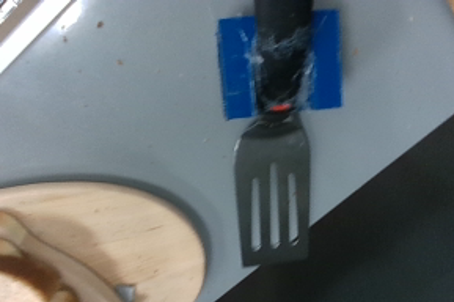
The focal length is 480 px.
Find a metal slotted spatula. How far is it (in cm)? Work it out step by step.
Pixel: (272, 153)
Endpoints: (244, 132), (304, 133)
Size in pixels = √((304 - 244)² + (133 - 132)²) = 60 px
True size ≈ 3.2 cm
Distance = focal length · true size / size in pixels = 480 · 3.2 / 60 = 25.6 cm
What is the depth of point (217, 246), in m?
0.287
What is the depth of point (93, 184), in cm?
24.4
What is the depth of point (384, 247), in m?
0.450
